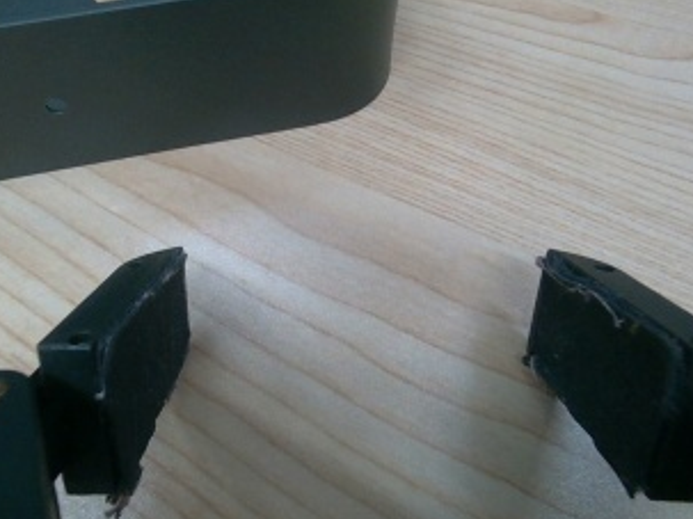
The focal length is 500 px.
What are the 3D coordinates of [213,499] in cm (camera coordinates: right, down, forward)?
(-2.4, 4.4, 8.9)

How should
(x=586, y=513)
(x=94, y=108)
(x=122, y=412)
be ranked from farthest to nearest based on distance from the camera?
(x=94, y=108)
(x=586, y=513)
(x=122, y=412)

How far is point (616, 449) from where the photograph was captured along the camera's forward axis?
0.236 ft

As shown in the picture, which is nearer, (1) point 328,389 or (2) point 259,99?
(1) point 328,389

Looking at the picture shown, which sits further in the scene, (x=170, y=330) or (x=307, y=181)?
(x=307, y=181)

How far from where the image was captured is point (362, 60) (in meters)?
0.120

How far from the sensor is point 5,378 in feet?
0.192

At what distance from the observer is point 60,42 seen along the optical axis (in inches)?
3.86

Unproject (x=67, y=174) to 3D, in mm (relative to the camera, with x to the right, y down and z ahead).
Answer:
(-71, -22, 121)

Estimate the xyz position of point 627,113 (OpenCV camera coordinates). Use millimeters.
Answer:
(77, -40, 142)

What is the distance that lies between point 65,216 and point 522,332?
109mm

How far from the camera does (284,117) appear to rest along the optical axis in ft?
0.426

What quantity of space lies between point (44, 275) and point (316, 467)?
0.074 m

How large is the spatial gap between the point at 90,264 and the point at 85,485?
61 mm

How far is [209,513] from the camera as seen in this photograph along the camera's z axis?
0.088 m

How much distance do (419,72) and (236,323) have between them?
91 millimetres

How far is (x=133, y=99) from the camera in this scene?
11.5 cm

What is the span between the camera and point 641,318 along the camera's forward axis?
6.9 centimetres

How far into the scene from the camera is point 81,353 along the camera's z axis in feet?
0.190

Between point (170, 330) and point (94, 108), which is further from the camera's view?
point (94, 108)

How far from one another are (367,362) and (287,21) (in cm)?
7.4

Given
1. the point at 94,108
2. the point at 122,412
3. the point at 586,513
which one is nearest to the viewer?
the point at 122,412

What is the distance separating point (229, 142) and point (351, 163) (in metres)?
0.033
